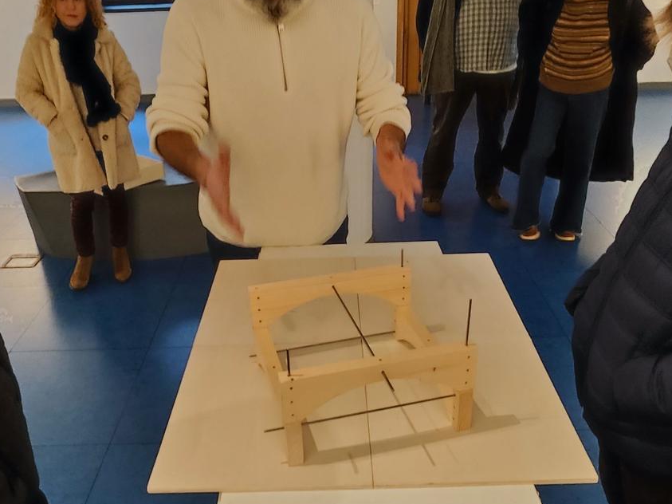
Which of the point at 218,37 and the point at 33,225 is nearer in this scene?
the point at 218,37

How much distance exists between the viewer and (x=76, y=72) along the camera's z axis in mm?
3105

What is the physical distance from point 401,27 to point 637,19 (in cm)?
355

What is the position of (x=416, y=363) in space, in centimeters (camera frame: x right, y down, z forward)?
(13, 18, 108)

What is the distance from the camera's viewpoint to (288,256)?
1.70 meters

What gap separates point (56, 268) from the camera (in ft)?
12.0

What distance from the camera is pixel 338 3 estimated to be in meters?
1.76

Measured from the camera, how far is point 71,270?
362cm

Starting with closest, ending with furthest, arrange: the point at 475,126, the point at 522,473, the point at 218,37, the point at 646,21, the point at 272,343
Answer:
the point at 522,473 < the point at 272,343 < the point at 218,37 < the point at 646,21 < the point at 475,126

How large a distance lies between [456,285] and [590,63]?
2233 mm

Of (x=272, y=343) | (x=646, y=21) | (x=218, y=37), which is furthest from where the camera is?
(x=646, y=21)

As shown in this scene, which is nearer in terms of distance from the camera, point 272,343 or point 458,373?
point 458,373

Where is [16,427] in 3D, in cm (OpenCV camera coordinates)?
(-52, 29, 110)

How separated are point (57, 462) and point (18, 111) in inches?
217

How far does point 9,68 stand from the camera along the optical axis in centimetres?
678

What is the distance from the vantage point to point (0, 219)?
428 centimetres

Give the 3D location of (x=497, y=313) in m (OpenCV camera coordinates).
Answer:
(0.35, 0.13, 1.46)

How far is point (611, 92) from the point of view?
3.53 metres

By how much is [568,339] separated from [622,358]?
180 centimetres

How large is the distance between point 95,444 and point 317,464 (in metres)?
1.55

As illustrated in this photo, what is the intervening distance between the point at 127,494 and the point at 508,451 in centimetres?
150

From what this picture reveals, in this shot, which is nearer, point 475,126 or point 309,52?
point 309,52

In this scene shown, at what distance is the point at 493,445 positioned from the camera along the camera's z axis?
109cm
